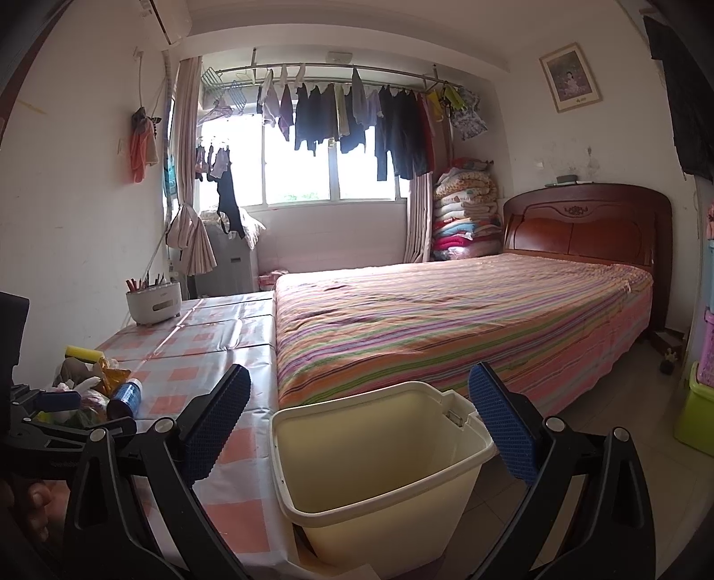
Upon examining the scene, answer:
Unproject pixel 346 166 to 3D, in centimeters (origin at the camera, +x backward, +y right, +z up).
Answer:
(-286.6, -14.3, 141.4)

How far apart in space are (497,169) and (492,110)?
66.6cm

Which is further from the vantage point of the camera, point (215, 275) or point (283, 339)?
point (215, 275)

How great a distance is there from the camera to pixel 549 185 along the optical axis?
1.773 metres

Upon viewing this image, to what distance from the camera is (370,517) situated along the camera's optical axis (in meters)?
0.163

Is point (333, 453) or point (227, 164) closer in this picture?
point (333, 453)

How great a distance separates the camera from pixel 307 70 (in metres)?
1.922

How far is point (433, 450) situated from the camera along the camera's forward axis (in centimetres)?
31.6

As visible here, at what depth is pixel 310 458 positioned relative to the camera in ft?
0.956

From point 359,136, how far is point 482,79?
1.647 m

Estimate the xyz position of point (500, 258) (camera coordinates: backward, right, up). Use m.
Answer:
(-1.926, 1.105, 0.263)

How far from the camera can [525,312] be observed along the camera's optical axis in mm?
620

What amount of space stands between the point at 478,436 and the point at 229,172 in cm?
220.5

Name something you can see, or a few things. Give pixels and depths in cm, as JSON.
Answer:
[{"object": "cream bin", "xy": [379, 459], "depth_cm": 32.0}]

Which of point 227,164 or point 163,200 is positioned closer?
point 163,200

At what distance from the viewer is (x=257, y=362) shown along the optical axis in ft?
1.544

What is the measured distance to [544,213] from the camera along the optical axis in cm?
187.6

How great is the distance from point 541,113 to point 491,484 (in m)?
2.643
